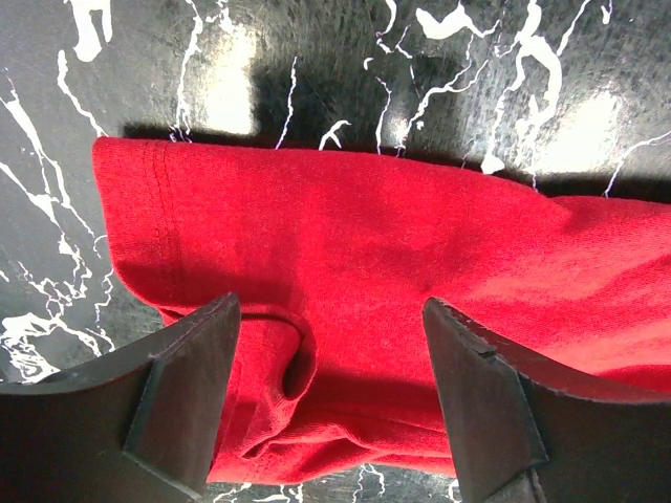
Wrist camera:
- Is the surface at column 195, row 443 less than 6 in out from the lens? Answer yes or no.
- yes
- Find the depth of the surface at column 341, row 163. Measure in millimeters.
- That's 142 mm.
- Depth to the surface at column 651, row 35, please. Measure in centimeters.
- The surface at column 651, row 35 sits about 12.4 cm away.
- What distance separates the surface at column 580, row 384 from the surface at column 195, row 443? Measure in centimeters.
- Around 8.9 cm, point to point.
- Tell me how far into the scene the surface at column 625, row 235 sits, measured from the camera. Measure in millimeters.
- Estimated at 143 mm.
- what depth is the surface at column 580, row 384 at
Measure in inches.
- It's about 2.9 in away.
